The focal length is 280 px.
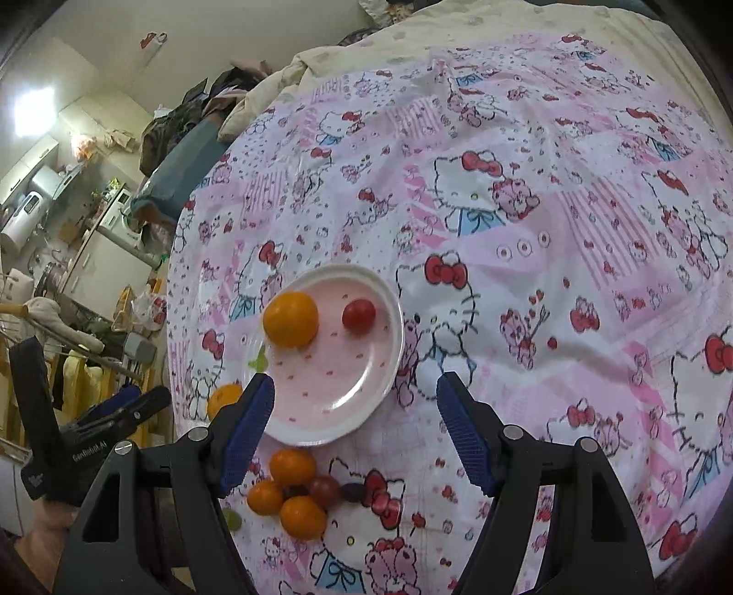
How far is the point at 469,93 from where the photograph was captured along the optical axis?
34.3cm

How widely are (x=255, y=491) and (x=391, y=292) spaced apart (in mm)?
241

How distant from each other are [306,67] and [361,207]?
0.789 m

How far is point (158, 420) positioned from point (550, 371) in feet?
5.896

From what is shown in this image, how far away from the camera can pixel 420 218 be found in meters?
0.300

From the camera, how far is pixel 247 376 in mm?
307

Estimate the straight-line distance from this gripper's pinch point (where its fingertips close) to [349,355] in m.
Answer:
0.156

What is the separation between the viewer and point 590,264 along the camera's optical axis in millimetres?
181

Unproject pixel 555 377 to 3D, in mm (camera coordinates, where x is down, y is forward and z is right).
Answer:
(57, 178, 159)

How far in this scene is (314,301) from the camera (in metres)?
0.333

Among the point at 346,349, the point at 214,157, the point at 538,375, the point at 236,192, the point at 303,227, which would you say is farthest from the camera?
the point at 214,157

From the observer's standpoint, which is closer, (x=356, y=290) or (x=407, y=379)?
(x=407, y=379)

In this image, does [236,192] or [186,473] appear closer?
[186,473]

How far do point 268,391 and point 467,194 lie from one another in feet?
0.931

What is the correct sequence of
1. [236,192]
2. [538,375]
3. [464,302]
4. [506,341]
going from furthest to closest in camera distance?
[236,192], [464,302], [506,341], [538,375]

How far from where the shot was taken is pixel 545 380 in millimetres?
183

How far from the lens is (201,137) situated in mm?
613

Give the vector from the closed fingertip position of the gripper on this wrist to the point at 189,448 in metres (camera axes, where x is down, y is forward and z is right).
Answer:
(0.006, -0.064, -0.050)

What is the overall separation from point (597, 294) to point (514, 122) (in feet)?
0.853

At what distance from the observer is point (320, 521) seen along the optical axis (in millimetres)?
194

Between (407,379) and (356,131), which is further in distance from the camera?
(356,131)

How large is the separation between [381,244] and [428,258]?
68 mm

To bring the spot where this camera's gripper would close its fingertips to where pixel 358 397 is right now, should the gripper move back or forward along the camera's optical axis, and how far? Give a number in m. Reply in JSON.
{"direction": "forward", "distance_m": 0.120}

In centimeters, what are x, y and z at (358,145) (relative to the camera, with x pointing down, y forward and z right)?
(-27.5, 43.2, 0.6)

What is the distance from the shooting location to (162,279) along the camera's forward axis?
2100mm

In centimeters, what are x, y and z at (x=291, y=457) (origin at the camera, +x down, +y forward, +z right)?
(14.1, 22.8, -5.9)

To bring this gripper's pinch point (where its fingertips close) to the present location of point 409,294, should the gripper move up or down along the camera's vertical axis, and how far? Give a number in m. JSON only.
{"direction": "up", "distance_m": 0.046}
